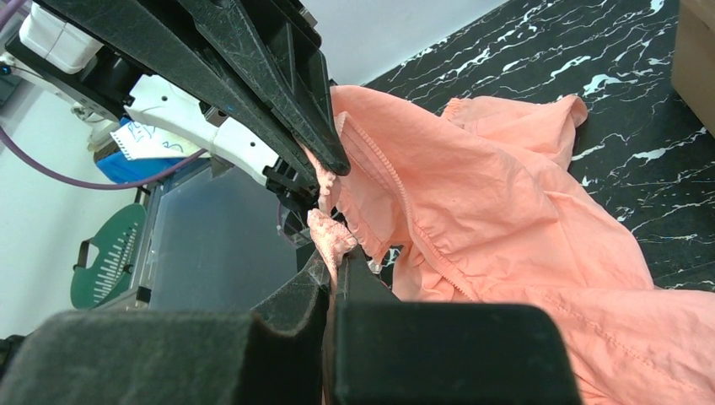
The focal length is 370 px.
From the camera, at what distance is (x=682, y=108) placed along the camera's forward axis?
0.403 m

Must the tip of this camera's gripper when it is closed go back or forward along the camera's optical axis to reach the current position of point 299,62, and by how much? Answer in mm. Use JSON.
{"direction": "forward", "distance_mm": 31}

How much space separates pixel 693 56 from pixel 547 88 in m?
0.168

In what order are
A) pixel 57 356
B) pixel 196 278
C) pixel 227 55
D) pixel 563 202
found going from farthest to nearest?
pixel 196 278
pixel 563 202
pixel 227 55
pixel 57 356

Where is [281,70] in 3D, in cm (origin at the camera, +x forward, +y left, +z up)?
(15.5, 3.3, 5.8)

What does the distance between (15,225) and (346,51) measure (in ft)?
6.858

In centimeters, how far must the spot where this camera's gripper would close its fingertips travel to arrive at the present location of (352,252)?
2.4

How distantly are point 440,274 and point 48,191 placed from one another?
2447 millimetres

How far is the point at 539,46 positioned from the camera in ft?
1.787

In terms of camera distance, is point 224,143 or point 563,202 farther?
point 224,143

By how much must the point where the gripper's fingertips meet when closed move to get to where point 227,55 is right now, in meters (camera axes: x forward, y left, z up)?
(-0.016, 0.040, 0.073)

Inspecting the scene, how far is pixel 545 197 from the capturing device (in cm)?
33.3

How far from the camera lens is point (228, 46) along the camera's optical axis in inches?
5.22

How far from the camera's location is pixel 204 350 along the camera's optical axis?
31 mm

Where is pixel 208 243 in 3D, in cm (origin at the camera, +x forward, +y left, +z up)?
(72.9, 29.9, -7.5)

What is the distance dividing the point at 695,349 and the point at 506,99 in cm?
36.4

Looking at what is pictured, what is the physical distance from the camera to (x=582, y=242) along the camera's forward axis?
35.0cm

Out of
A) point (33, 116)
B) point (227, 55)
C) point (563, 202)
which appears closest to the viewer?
point (227, 55)

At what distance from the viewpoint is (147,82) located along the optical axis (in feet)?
1.466

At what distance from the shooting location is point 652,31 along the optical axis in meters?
0.464

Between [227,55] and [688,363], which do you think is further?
[688,363]

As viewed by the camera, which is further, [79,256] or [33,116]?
[33,116]

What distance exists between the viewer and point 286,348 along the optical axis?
0.045m

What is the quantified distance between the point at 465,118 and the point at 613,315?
0.324 metres

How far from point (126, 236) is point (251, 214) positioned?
0.805m

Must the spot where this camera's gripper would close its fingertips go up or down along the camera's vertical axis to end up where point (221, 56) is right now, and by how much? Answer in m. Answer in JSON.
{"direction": "up", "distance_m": 0.077}

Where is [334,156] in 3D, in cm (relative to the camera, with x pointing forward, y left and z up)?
(14.3, 0.9, 1.9)
